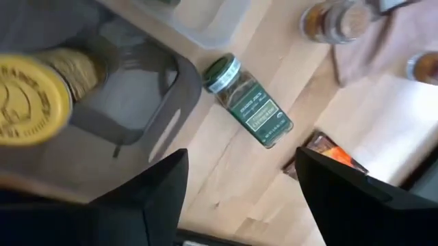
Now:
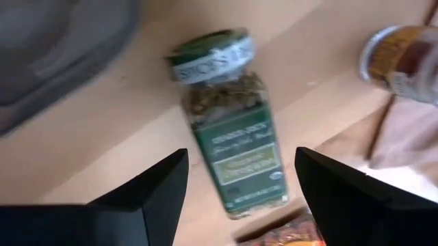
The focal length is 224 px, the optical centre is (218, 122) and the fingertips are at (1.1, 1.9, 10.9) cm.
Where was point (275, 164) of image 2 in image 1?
[276, 109]
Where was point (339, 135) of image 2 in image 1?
[312, 78]
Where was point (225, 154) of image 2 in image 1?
[249, 115]
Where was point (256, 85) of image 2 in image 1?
[248, 76]
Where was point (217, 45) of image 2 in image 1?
[224, 69]
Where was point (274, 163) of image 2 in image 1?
[275, 109]
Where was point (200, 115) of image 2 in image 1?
[228, 103]
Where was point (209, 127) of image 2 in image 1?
[235, 106]
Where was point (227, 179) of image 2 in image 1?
[256, 127]
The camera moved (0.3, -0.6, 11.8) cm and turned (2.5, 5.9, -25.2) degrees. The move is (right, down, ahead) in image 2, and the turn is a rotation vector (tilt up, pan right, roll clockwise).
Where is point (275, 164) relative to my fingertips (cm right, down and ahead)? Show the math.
Match in image 1: (276, 109)
Lens distortion: small
With the camera's turn undone = (276, 109) rotated by (-2.5, -5.9, 25.2) degrees = (251, 139)
Shift in y = 139 - 164 = -25 px
Pixels from centre = 139 - 122 = 17 px
Depth = (focal length * move down - pixels from centre * move ahead) / shift = (224 * (-0.6) - 17 * 11.8) / (-25) = (-134.4 - 200.6) / (-25) = -335 / (-25) = 13.4 cm
Right of the camera = (x - centre x) * depth / focal length = (275 - 218) * 13.4 / 224 = 3.4 cm
Down from the camera = (y - centre y) * depth / focal length = (164 - 122) * 13.4 / 224 = 2.5 cm
Offset = (right, down, depth) - fingertips = (3.4, 2.5, 13.4) - (1.1, 1.9, 10.9) = (2.3, 0.6, 2.5) cm
Would closing now pinch that exact spot? no
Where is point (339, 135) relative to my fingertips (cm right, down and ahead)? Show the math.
Match in image 1: (312, 78)
Lens distortion: small
With the camera's turn undone = (312, 78) rotated by (-2.5, -5.9, 25.2) degrees = (293, 127)
Shift in x = 293 - 339 = -46 px
Pixels from centre = 293 - 218 = 75 px
Depth = (focal length * move right - pixels from centre * move ahead) / shift = (224 * 0.3 - 75 * 11.8) / (-46) = (67.2 - 885) / (-46) = -817.8 / (-46) = 17.8 cm
Right of the camera = (x - centre x) * depth / focal length = (339 - 218) * 17.8 / 224 = 9.6 cm
Down from the camera = (y - centre y) * depth / focal length = (135 - 122) * 17.8 / 224 = 1.0 cm
Offset = (right, down, depth) - fingertips = (9.6, 1.0, 17.8) - (1.1, 1.9, 10.9) = (8.5, -0.9, 6.9) cm
Would closing now pinch that exact spot? no
